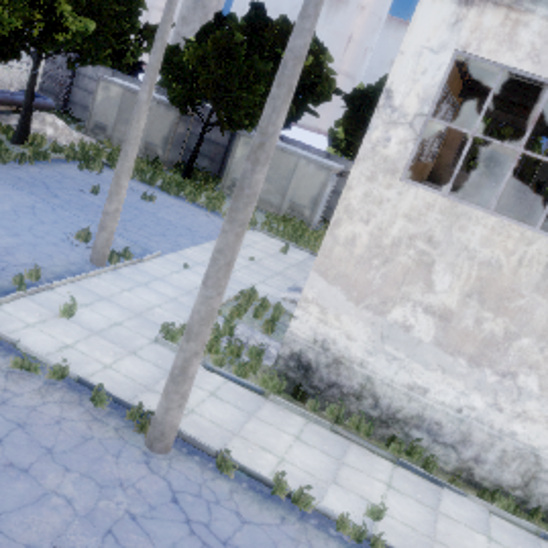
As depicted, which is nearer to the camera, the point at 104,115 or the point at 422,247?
the point at 422,247

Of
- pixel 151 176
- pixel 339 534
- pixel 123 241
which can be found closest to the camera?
pixel 339 534

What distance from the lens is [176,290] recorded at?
18787 mm

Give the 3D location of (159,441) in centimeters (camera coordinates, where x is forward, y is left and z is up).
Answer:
(1090, 196, -286)

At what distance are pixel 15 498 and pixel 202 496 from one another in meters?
2.96

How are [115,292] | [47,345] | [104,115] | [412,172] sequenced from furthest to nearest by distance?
[104,115]
[412,172]
[115,292]
[47,345]

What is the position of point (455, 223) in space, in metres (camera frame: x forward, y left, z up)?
(13.34, -3.57, 0.99)

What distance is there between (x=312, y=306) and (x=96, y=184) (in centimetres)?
1598

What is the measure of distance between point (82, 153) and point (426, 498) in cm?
2325

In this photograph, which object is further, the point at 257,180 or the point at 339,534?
the point at 339,534

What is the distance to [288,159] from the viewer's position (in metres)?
33.9

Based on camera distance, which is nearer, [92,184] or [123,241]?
[123,241]

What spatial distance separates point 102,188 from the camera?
27.0 m

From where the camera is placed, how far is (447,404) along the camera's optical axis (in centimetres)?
1397

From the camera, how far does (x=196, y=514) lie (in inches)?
390

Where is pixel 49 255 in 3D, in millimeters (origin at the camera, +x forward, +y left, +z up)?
(17752, 6268, 491)

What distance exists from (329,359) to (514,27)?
7489 millimetres

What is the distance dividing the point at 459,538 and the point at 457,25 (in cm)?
955

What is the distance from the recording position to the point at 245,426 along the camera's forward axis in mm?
12941

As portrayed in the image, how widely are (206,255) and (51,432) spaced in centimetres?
1324

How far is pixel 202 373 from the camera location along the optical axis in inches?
568

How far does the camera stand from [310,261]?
27862 millimetres

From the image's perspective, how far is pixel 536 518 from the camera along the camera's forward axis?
13689 mm
